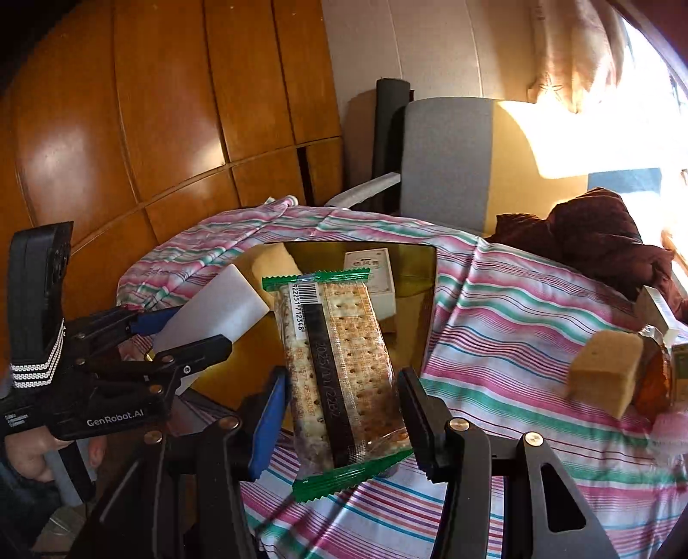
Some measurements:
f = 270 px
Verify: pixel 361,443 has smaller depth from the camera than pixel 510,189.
Yes.
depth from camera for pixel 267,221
629 millimetres.
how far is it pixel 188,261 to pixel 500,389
588 millimetres.
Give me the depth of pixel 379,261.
275 millimetres.
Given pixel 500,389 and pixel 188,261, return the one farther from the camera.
Pixel 188,261.
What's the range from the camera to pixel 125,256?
617 millimetres.
